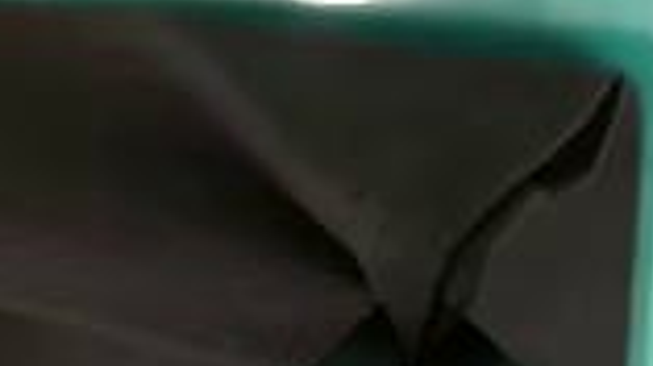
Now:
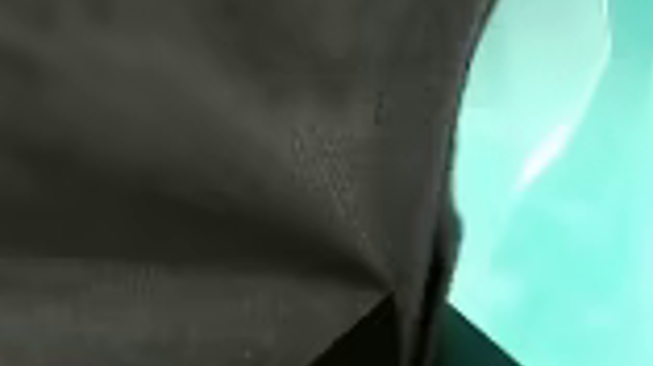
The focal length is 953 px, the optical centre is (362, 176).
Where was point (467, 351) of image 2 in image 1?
on the gripper
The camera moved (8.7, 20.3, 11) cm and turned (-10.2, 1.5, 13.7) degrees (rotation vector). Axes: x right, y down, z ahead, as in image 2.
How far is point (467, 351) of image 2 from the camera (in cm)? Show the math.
Same point in image 1: it moves with the camera, so can't triangulate
Depth: about 13.8 cm
